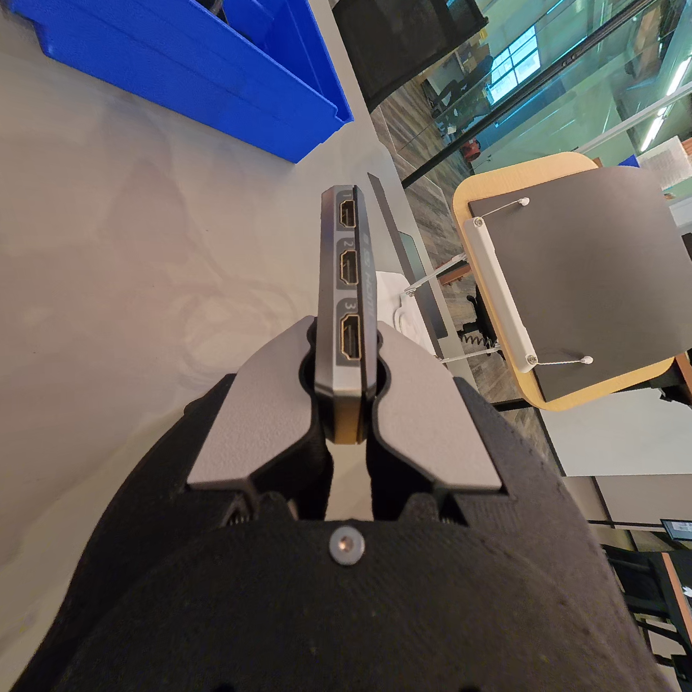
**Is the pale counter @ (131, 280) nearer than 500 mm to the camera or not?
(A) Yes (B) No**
(A) Yes

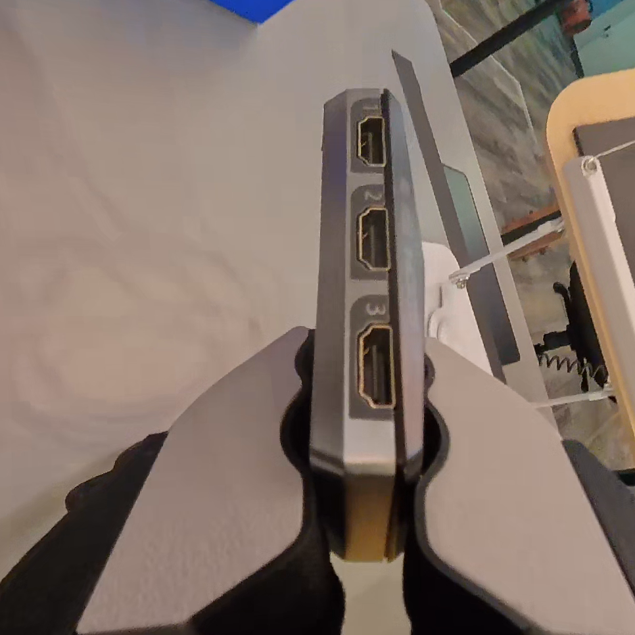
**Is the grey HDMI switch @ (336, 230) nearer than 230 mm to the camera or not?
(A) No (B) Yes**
(B) Yes

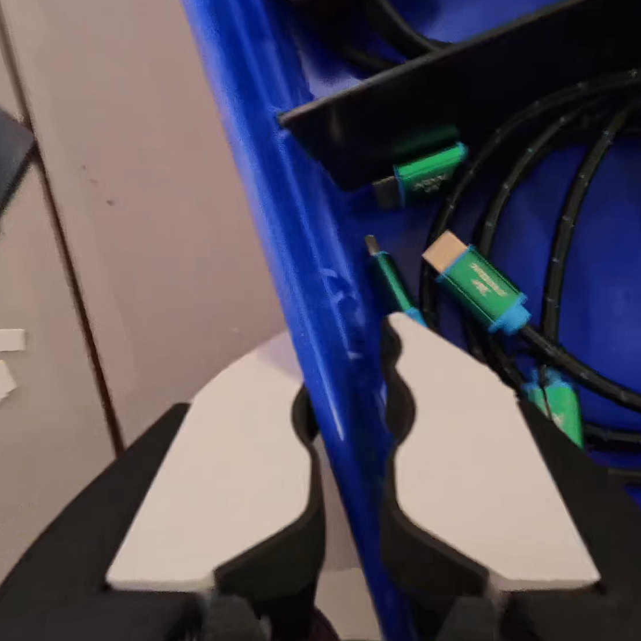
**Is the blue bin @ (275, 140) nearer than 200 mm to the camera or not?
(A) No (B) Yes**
(B) Yes

